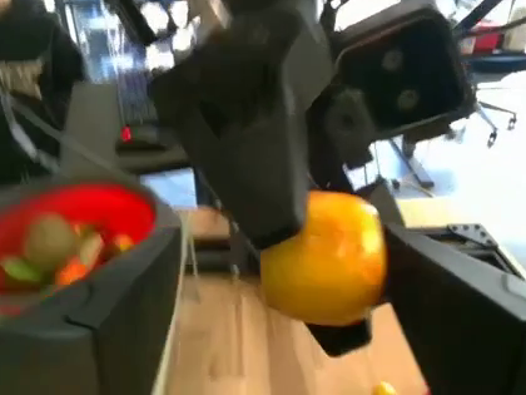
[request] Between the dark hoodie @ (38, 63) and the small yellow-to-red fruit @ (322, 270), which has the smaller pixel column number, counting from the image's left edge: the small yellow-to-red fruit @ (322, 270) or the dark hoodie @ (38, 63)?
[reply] the dark hoodie
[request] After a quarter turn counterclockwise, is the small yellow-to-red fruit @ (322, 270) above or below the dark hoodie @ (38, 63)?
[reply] above
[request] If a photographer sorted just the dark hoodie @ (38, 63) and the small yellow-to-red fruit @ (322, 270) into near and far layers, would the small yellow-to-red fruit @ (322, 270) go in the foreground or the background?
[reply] the foreground
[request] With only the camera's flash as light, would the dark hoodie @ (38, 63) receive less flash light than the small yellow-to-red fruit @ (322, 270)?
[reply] yes
